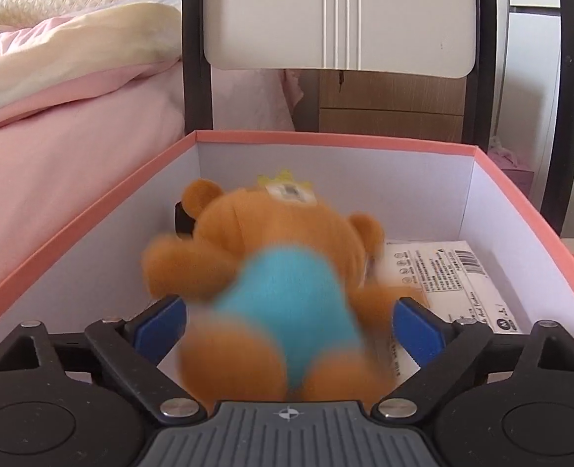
Which has the lower depth value, the point at column 388, row 176 or the point at column 5, row 177? Use a full sentence. Answer: Between the point at column 388, row 176 and the point at column 5, row 177, the one that comes first in depth is the point at column 5, row 177.
The point at column 207, row 457 — depth? Round it. Use a full sentence. Answer: The point at column 207, row 457 lies at roughly 0.05 metres from the camera.
What's the distance to the point at column 10, row 235 from the camera position? Round it. Use a full sentence. Answer: The point at column 10, row 235 is at a depth of 0.17 metres.
distance from camera to the point at column 127, row 439? Round it. Use a full sentence. Answer: The distance from the camera to the point at column 127, row 439 is 0.05 metres.
Tell me how far it is between the point at column 388, row 176 and the point at column 207, row 457. Round it. Use a full sentence. Answer: The direct distance between the point at column 388, row 176 and the point at column 207, row 457 works out to 0.34 metres.
Compute the norm of the vector from the point at column 10, row 235 to the point at column 127, row 439. Round it. Use a full sentence. Answer: The distance separating the point at column 10, row 235 and the point at column 127, row 439 is roughly 0.18 metres.
Estimate the real-world distance between the point at column 5, row 177 and the point at column 511, row 298. Round it. Use a full sentence. Answer: The actual distance between the point at column 5, row 177 and the point at column 511, row 298 is close to 0.36 metres.
Find the distance between the point at column 16, row 90 and the camera. Round it. Use a full sentence. Answer: The camera is separated from the point at column 16, row 90 by 0.23 metres.
